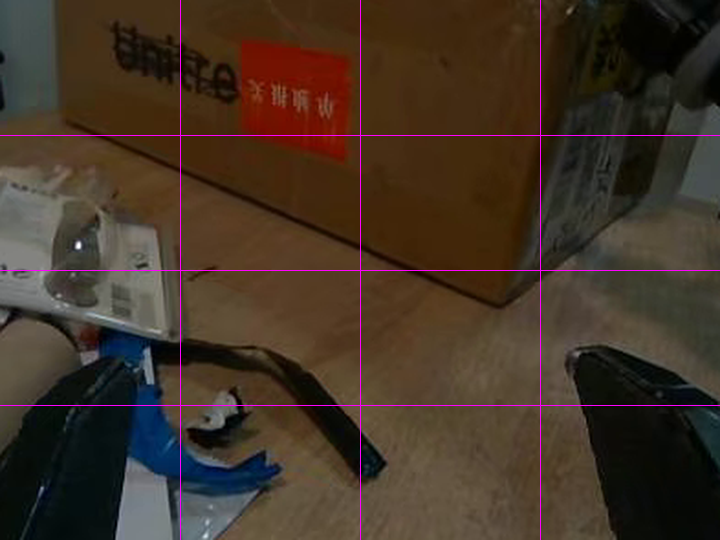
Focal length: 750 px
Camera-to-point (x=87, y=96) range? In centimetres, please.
Approximately 60 centimetres.
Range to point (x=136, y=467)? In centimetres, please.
Approximately 27 centimetres.
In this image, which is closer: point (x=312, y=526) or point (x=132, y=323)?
Point (x=312, y=526).
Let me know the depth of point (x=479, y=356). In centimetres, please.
Approximately 39 centimetres.
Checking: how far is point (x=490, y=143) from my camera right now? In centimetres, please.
Approximately 41 centimetres.
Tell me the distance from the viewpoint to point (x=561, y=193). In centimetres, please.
Approximately 43 centimetres.
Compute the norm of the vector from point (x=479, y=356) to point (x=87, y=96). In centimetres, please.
Approximately 40 centimetres.
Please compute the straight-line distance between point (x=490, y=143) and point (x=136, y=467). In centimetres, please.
Approximately 25 centimetres.
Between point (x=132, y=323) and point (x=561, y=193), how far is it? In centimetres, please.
Approximately 25 centimetres.
